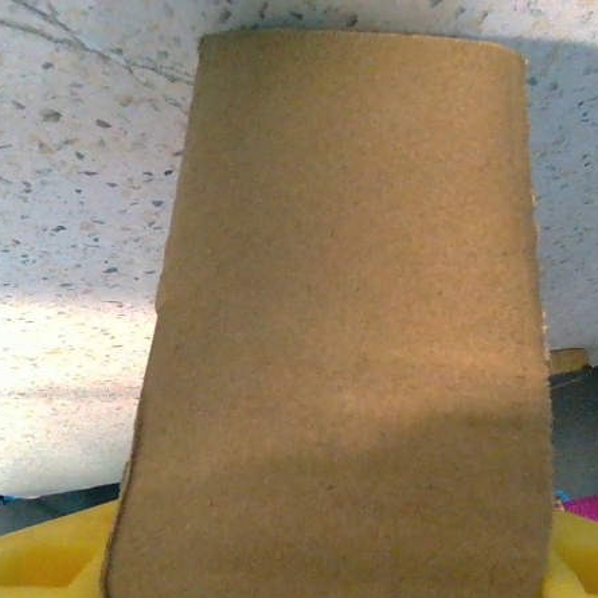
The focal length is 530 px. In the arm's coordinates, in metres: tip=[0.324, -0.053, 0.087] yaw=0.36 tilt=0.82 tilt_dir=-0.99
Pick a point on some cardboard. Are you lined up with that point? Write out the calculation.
Cardboard: at (337, 484)
Where the gripper would land if it went straight down: (240, 145)
Offset right in the image ≈ 0.004 m
Offset up in the image ≈ 0.027 m (measured parallel to the ground, though from here the point appears below the landing spot)
Image right, in the arm's axes = (cos(yaw), sin(yaw)) = (cos(0.36), sin(0.36)) = (0.936, 0.352)
Image up, in the arm's axes = (-sin(yaw), cos(yaw)) = (-0.352, 0.936)
Move = offset right × image right + offset up × image up = 0.004 × (0.936, 0.352) + 0.027 × (-0.352, 0.936) = (-0.006, 0.027) m
Goal = tip + move = (0.324, -0.053) + (-0.006, 0.027) = (0.318, -0.026) m
Length of the move = √((-0.006)² + 0.027²) = 0.028 m
Lined up (within 0.02 m)? 0.028 ≥ 0.02, so no
